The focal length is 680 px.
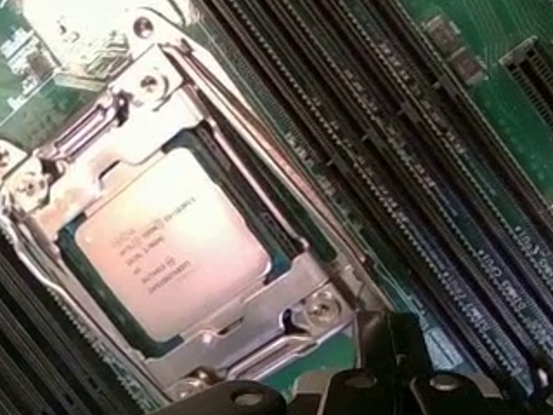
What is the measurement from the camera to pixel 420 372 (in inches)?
4.97

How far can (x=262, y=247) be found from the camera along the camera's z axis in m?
0.168

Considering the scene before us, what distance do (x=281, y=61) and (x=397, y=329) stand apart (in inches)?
2.59

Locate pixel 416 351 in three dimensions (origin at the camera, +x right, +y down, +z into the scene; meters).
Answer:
(0.028, 0.028, 0.134)

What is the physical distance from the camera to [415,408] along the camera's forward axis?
0.358 feet

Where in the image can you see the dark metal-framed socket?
(32, 188)

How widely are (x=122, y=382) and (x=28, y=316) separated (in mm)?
32

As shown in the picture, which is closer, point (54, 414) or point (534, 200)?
point (534, 200)

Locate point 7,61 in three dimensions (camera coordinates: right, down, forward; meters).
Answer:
(-0.070, -0.038, 0.181)

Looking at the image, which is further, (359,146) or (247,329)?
(247,329)

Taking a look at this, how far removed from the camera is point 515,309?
6.26 inches

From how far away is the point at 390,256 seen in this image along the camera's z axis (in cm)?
16.3

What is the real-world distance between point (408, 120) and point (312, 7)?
0.033 m

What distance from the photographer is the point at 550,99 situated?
0.139 metres

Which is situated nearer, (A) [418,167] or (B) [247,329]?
(A) [418,167]

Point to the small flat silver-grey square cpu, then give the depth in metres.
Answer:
(165, 250), 0.175 metres

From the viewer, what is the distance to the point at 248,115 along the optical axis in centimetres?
16.4

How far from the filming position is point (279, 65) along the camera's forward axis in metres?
0.159

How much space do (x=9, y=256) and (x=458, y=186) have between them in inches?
4.91
